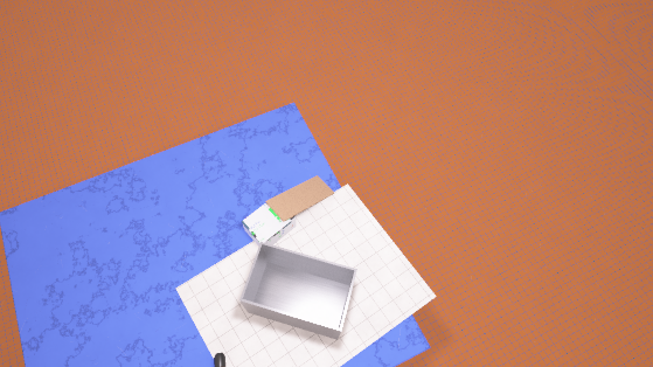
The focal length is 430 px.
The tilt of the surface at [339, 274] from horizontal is 90 deg.
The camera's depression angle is 63 deg.
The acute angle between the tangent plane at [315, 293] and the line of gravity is 90 deg.
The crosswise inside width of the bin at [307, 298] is 10.4 cm.
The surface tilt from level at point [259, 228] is 1 deg.
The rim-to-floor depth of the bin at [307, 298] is 11.0 cm.
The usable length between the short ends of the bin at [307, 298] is 17.5 cm.
